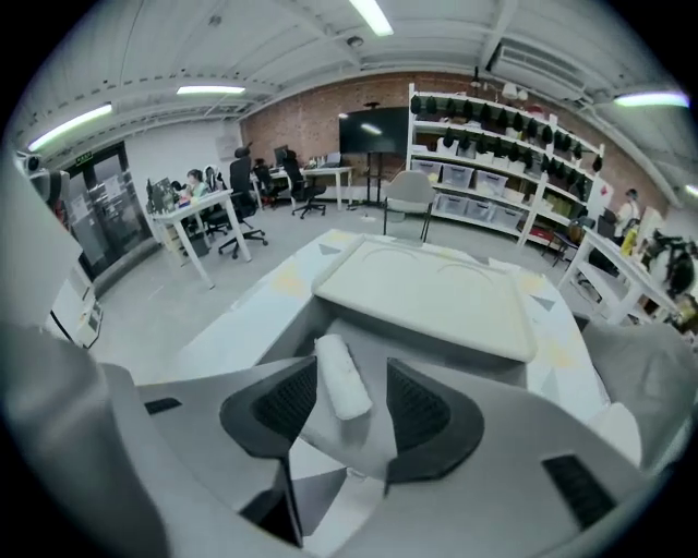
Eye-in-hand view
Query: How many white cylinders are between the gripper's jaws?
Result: There is one white cylinder between the jaws.
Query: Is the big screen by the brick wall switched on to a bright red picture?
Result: No, the big screen looks dark.
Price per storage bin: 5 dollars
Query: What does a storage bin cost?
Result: A storage bin costs 5 dollars.
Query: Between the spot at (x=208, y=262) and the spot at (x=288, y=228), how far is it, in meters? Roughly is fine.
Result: 1.2
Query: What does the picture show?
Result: A fisheye view of a workshop-style office, with a gripper around a white cylinder in front of a table holding a pale, shallow tray-like object.
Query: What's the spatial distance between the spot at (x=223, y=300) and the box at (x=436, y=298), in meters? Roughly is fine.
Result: 1.6
